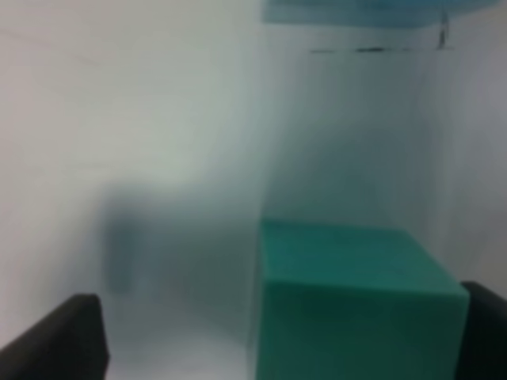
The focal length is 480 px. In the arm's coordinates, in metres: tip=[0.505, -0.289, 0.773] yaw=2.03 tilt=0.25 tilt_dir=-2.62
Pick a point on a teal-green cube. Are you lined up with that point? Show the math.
Teal-green cube: pixel (356, 309)
Spot straight below the gripper: (265, 310)
Error right in the picture ≈ 0.016 m
Error up in the picture ≈ 0.011 m
Picture right, in the arm's axes = (cos(yaw), sin(yaw)) = (cos(2.03), sin(2.03)) = (-0.443, 0.896)
Picture up, in the arm's axes = (-sin(yaw), cos(yaw)) = (-0.896, -0.443)
Move = error right * picture right + error up * picture up = 0.016 * (-0.443, 0.896) + 0.011 * (-0.896, -0.443) = (-0.017, 0.009) m
Goal = tip + move = (0.505, -0.289) + (-0.017, 0.009) = (0.488, -0.280) m
Distance to move = sqrt((-0.017)^2 + 0.009^2) = 0.019 m
Lined up (within 0.02 m)? 0.019 < 0.02, so yes
